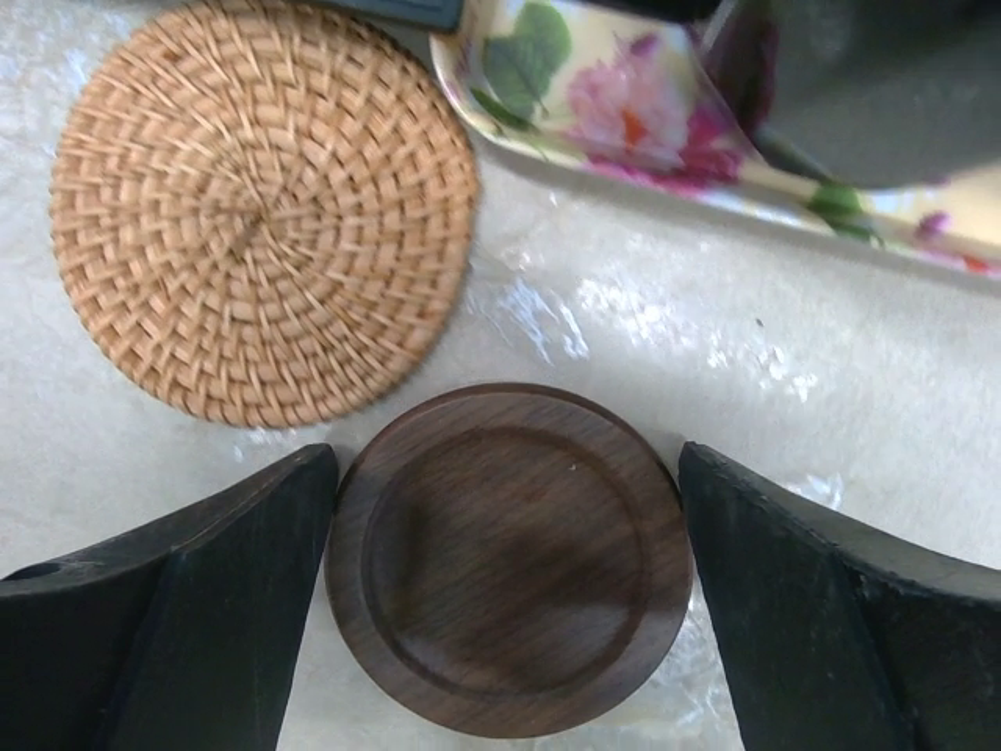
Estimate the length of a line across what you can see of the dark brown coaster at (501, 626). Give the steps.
Real span ≈ 8.4 cm
Edge pixels: (334, 519), (687, 603)
Span in the image = √((687 − 334)² + (603 − 519)²) = 363 px
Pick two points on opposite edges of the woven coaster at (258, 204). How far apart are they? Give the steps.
Real span ≈ 9.9 cm
Edge pixels: (51, 175), (468, 251)
Span in the image = √((468 − 51)² + (251 − 175)²) = 424 px
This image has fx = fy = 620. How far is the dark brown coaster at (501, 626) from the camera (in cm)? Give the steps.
Depth = focal length × real span ÷ span in the image = 620 × 8.4 ÷ 363 = 14.3 cm
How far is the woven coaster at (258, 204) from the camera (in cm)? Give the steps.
Depth = focal length × real span ÷ span in the image = 620 × 9.9 ÷ 424 = 14.5 cm
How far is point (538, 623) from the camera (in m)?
0.144
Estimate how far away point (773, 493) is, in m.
0.108
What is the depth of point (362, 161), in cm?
13.9
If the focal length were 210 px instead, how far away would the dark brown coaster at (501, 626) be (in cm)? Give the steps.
Depth = focal length × real span ÷ span in the image = 210 × 8.4 ÷ 363 = 4.9 cm
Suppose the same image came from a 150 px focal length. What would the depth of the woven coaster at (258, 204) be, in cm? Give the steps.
Depth = focal length × real span ÷ span in the image = 150 × 9.9 ÷ 424 = 3.5 cm
